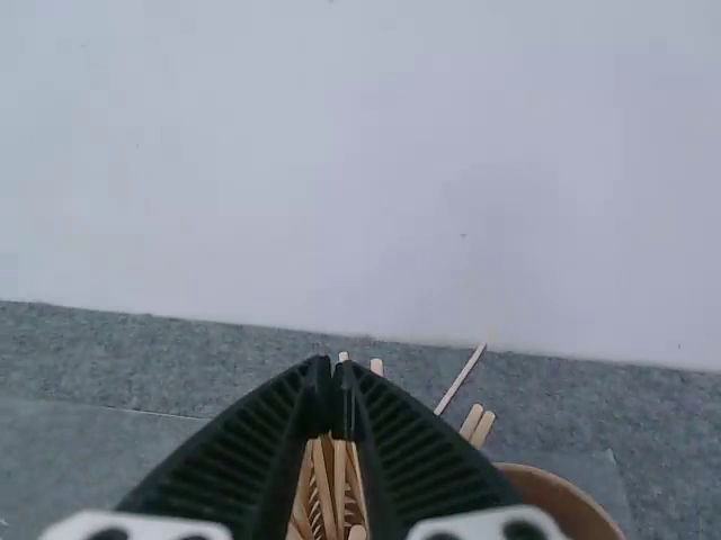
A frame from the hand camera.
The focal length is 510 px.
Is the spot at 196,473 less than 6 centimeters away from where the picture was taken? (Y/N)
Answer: N
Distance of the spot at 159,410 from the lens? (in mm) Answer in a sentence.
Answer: The z-distance from the camera to the spot at 159,410 is 411 millimeters.
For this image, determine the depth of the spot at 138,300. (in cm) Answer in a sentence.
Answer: The spot at 138,300 sits 48.4 centimeters from the camera.
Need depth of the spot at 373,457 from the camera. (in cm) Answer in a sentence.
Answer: Seen from the camera, the spot at 373,457 lies at a depth of 9.1 centimeters.
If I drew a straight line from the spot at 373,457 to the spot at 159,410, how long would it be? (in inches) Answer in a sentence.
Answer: As the crow flies, the spot at 373,457 to the spot at 159,410 is 14.6 inches.
